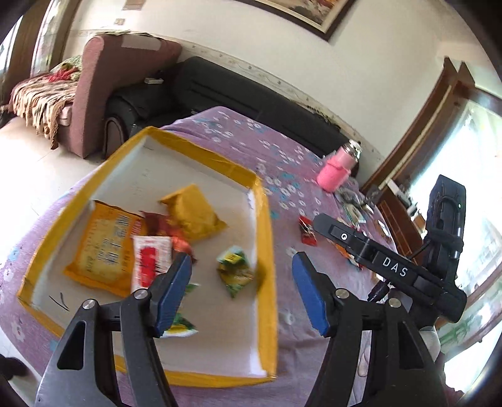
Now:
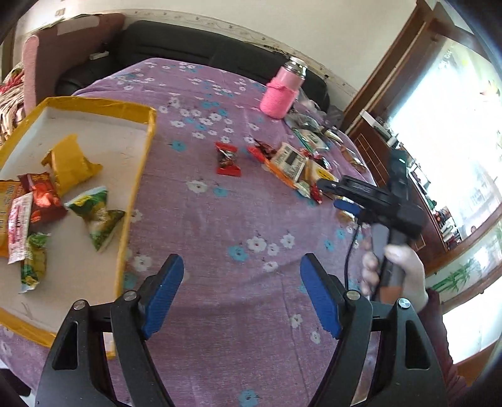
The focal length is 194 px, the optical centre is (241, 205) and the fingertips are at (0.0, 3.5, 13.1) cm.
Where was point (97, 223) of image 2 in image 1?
[242, 278]
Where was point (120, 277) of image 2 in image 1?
[276, 328]
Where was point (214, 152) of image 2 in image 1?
[297, 224]
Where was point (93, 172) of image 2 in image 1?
[217, 228]
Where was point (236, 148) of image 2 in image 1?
[310, 222]
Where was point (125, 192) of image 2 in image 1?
[249, 252]
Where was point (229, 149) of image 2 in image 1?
[307, 222]
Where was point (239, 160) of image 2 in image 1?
[314, 233]
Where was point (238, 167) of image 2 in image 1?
[314, 239]
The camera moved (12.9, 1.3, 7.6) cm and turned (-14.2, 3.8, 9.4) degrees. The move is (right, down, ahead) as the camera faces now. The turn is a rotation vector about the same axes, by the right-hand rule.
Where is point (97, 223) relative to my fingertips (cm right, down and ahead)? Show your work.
Same point in image 1: (242, 278)
Lens distortion: too large to triangulate
Depth ≈ 14.3 cm
Right of the camera ≈ -13.4 cm
Down from the camera ≈ 1.7 cm
Offset = (right, down, depth) - fingertips = (-13.4, 1.7, 14.3) - (0.0, 3.5, 13.1) = (-13.4, -1.8, 1.2) cm
Between the fingers? no
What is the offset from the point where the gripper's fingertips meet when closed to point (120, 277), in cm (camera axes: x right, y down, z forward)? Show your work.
Same point in image 1: (276, 328)
Lens distortion: too large to triangulate
Depth ≈ 12.1 cm
Right of the camera ≈ -9.3 cm
Down from the camera ≈ 5.6 cm
Offset = (right, down, depth) - fingertips = (-9.3, 5.6, 12.1) - (0.0, 3.5, 13.1) = (-9.3, 2.1, -1.0) cm
Between the fingers? no
